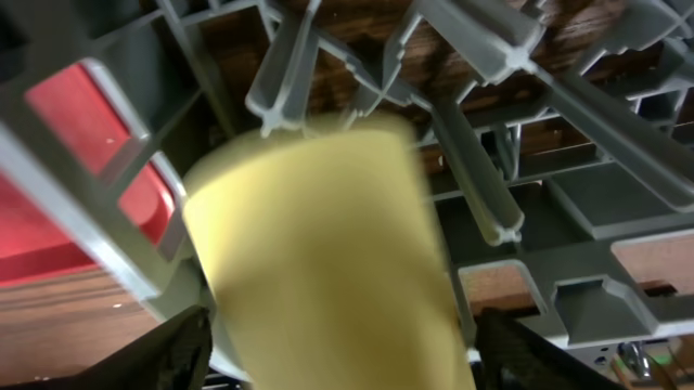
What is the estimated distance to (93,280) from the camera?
25.9cm

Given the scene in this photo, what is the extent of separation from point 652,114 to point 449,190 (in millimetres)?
100

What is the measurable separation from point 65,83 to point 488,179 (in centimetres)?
19.1

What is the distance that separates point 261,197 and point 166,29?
9.8 centimetres

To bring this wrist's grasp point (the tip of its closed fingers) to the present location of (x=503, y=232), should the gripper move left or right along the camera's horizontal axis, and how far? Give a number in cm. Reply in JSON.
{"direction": "right", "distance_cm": 4.6}

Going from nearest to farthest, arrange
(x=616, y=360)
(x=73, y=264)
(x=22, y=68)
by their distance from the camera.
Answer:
(x=22, y=68) < (x=73, y=264) < (x=616, y=360)

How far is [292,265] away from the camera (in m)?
0.086

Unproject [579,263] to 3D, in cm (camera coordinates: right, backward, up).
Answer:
(10.0, -14.7, -2.9)

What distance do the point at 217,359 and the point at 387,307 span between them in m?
0.083

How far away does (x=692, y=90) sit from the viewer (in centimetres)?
15.9

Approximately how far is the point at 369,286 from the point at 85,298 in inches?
11.23

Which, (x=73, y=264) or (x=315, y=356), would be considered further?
(x=73, y=264)

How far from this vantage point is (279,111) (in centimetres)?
7.6

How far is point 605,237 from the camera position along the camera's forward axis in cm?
15.1

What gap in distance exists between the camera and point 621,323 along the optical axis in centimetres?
13.2

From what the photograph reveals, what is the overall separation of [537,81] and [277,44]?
127mm

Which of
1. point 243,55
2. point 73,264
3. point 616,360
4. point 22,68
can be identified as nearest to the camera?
point 22,68

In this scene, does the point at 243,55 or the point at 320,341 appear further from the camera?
the point at 243,55

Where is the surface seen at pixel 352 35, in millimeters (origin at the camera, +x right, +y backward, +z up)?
(4, -151, 69)

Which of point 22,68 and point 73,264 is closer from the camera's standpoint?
point 22,68

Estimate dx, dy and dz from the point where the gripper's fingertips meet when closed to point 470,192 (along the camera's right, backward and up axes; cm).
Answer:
(4.3, -2.4, 3.5)

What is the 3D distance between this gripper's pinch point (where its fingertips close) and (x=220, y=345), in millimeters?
62

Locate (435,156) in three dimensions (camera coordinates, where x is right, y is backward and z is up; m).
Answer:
(0.050, -0.190, 0.020)

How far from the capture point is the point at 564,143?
18.7cm

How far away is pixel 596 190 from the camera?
17.0 cm

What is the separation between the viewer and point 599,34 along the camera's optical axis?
0.153 m

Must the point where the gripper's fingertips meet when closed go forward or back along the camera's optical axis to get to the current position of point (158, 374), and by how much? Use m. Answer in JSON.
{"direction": "back", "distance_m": 0.025}
